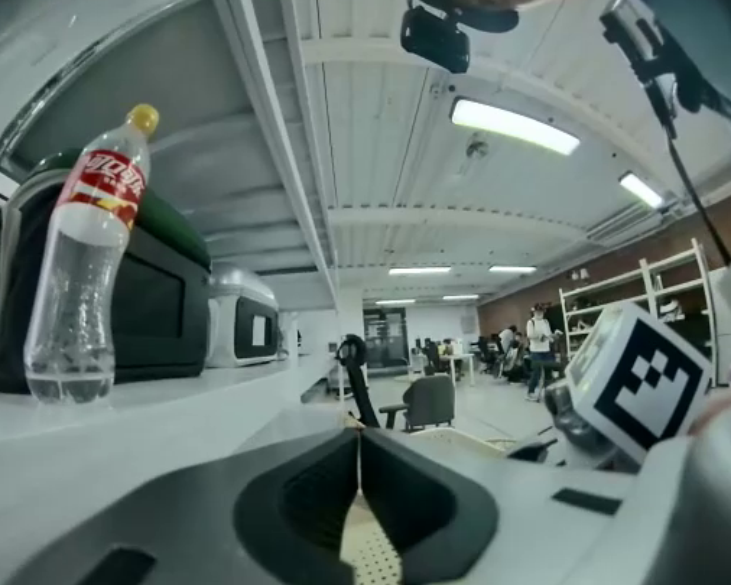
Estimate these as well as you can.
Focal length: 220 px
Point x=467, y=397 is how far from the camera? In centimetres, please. I'd say 345.4 cm.
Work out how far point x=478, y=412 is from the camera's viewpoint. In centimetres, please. Roughly 264.1 cm.
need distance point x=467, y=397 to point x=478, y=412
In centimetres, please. The distance is about 86.2 cm.
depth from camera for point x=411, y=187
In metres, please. It's roughly 2.486 m from the lens.
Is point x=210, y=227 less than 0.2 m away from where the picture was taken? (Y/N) N
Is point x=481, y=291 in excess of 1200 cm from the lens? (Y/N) N
